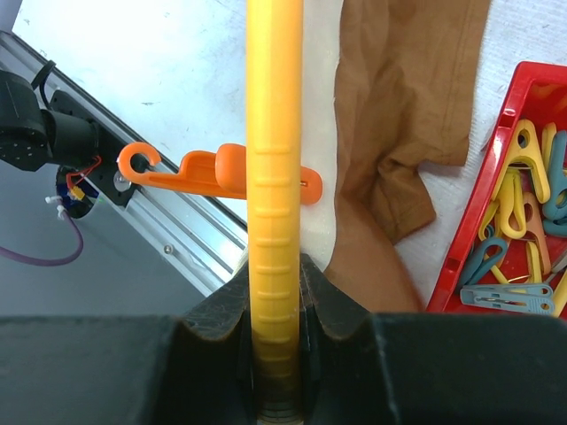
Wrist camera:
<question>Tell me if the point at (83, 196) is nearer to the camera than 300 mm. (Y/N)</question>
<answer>N.</answer>
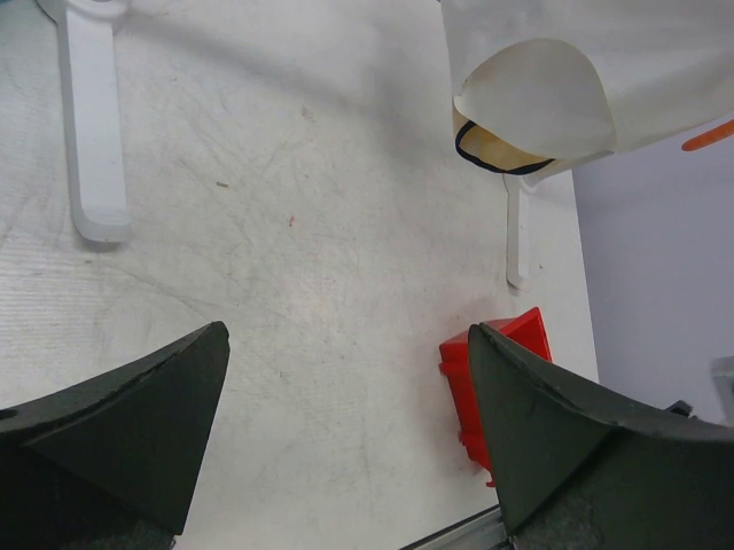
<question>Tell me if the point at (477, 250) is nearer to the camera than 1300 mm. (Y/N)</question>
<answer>Y.</answer>
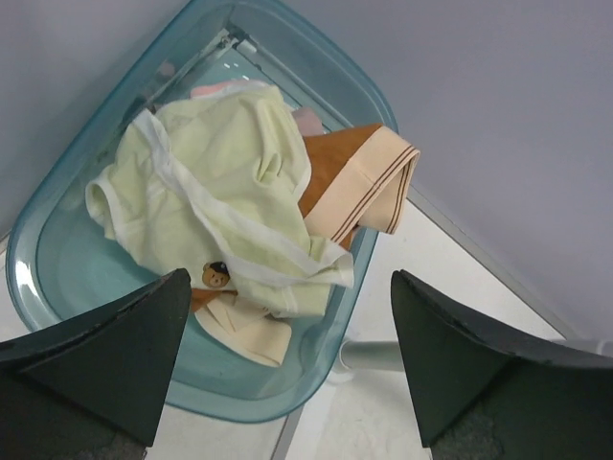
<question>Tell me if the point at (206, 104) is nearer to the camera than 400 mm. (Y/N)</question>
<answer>Y.</answer>
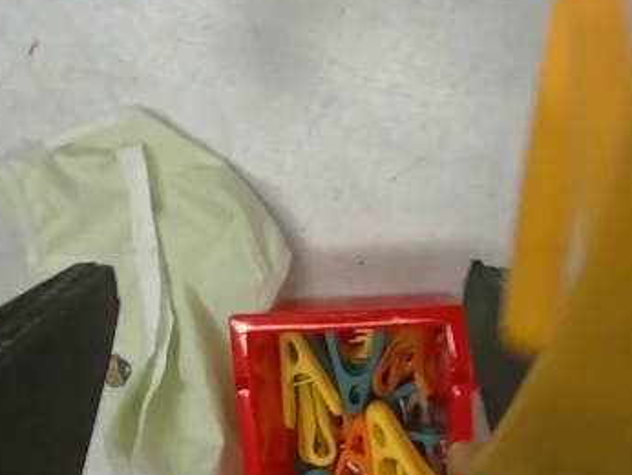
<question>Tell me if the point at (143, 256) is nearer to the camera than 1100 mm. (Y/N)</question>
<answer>Y.</answer>
